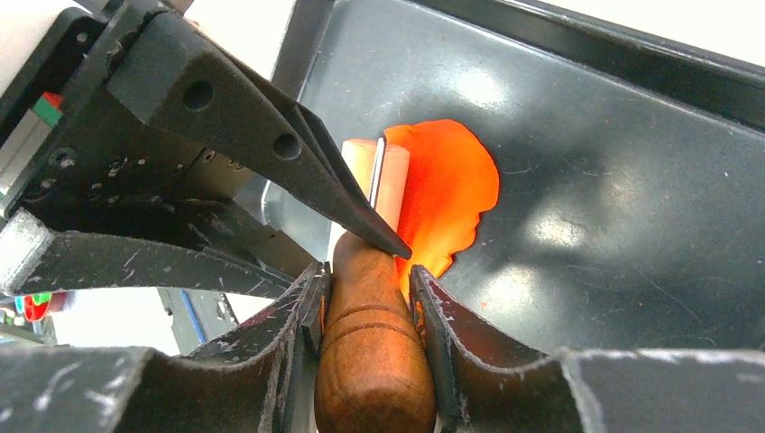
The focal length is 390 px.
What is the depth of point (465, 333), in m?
0.08
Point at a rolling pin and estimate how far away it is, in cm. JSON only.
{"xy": [375, 396], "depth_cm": 8.1}
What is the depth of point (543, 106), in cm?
20.0
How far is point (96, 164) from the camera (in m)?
0.10
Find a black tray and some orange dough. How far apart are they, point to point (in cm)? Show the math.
Black tray: at (614, 116), depth ≈ 17.9 cm
Orange dough: at (453, 178), depth ≈ 22.9 cm
Offset in the image plane ≈ 7.0 cm
Depth offset = 22.9 - 17.9 = 5.0 cm
Straight-line distance = √(offset in the image plane² + depth offset²) = √(7.0² + 5.0²) = 8.6 cm
